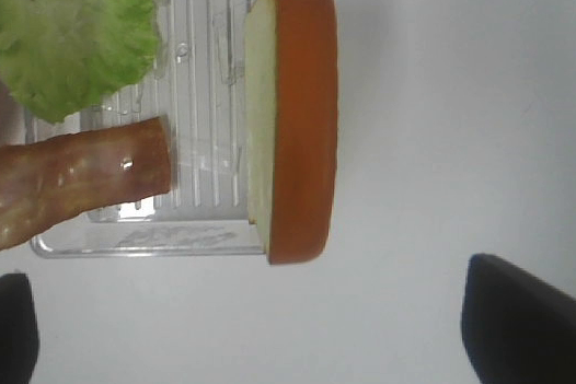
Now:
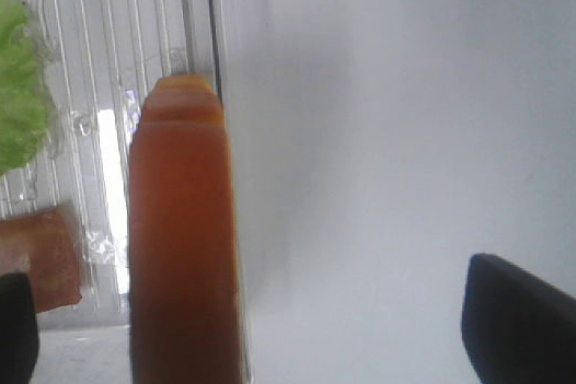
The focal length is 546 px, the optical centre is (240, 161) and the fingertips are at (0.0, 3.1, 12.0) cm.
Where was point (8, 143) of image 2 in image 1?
[125, 65]
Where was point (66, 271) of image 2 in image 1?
[160, 167]
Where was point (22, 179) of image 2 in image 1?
[131, 96]
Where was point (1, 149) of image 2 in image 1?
[119, 68]
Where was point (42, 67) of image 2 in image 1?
[155, 8]
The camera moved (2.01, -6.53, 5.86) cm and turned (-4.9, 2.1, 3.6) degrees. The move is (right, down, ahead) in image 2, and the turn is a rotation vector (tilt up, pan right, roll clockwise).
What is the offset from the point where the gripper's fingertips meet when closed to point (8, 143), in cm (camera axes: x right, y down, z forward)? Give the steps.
In image 1: (125, 65)
Lens distortion: small
Without the rotation = (125, 65) rotated by (4.9, -2.1, -3.6) degrees = (94, 23)
Disparity in y = 23 - 143 = -120 px
Pixels from centre = 23 - 161 = -138 px
Depth = (focal length × move down - pixels from centre × move ahead) / disparity = (546 × (-6.53) - (-138) × 5.86) / (-120) = (-3565.38 - (-808.68)) / (-120) = -2756.7 / (-120) = 23.0 cm
Right of the camera = (x - centre x) × depth / focal length = (8 - 240) × 23.0 / 546 = -9.8 cm
Down from the camera = (y - centre y) × depth / focal length = (143 - 161) × 23.0 / 546 = -0.8 cm
Offset = (right, down, depth) - fingertips = (-9.8, -0.8, 23.0) - (0.0, 3.1, 12.0) = (-9.8, -3.9, 11.0) cm
Between the fingers? no
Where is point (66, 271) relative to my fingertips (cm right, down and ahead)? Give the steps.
In image 1: (160, 167)
Lens distortion: small
Without the rotation = (160, 167) rotated by (4.9, -2.1, -3.6) degrees = (138, 126)
Disparity in y = 126 - 271 = -145 px
Pixels from centre = 126 - 161 = -35 px
Depth = (focal length × move down - pixels from centre × move ahead) / disparity = (546 × (-6.53) - (-35) × 5.86) / (-145) = (-3565.38 - (-205.1)) / (-145) = -3360.28 / (-145) = 23.2 cm
Right of the camera = (x - centre x) × depth / focal length = (66 - 240) × 23.2 / 546 = -7.4 cm
Down from the camera = (y - centre y) × depth / focal length = (271 - 161) × 23.2 / 546 = 4.7 cm
Offset = (right, down, depth) - fingertips = (-7.4, 4.7, 23.2) - (0.0, 3.1, 12.0) = (-7.4, 1.6, 11.2) cm
Between the fingers? no
